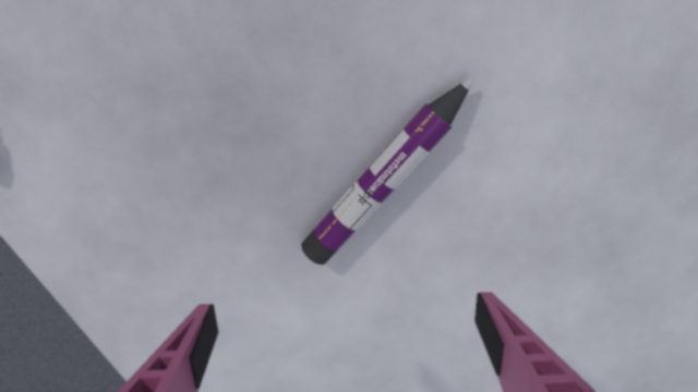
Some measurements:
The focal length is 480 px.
Prompt: Need the closer of the marker near (385, 174) and the spot at pixel (622, 302) to the camera.
A. the marker near (385, 174) B. the spot at pixel (622, 302)
Response: A.

Prompt: How far is the spot at pixel (552, 273) from where the picture was taken?
A. 18.7 inches B. 11.1 inches
Response: B.

Prompt: What's the camera depth reading for the spot at pixel (195, 167)?
A. 5.0 inches B. 19.5 inches C. 9.9 inches
Response: C.

Prompt: Give me the depth of the spot at pixel (327, 5).
A. 4.6 inches B. 16.4 inches C. 8.7 inches
Response: C.

Prompt: Of the two, the spot at pixel (262, 249) and the spot at pixel (22, 288), which one is farther back?
A. the spot at pixel (22, 288) B. the spot at pixel (262, 249)
Response: A.

